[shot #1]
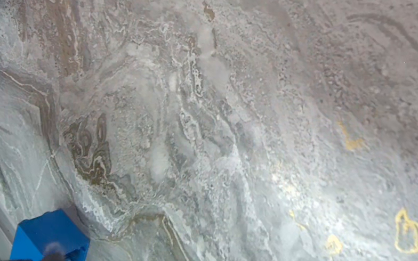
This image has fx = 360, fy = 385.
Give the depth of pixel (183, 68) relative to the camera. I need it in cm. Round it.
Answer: 21 cm
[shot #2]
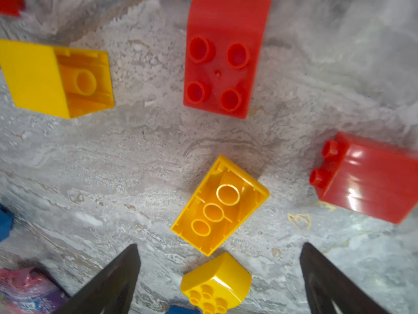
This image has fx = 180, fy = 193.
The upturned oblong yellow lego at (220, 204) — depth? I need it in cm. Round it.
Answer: 10 cm
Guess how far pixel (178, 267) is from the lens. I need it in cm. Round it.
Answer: 18 cm
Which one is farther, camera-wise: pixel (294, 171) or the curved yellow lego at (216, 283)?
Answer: The curved yellow lego at (216, 283)
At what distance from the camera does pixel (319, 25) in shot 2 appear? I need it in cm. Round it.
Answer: 7 cm
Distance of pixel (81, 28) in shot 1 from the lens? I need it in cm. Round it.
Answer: 26 cm
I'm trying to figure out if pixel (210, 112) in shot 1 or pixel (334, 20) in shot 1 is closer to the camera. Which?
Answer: Pixel (334, 20) in shot 1
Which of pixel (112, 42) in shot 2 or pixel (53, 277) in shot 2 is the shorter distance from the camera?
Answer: Pixel (112, 42) in shot 2
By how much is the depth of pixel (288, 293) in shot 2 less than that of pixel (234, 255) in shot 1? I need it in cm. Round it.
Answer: 6 cm
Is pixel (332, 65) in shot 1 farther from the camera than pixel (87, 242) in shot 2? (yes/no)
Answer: No
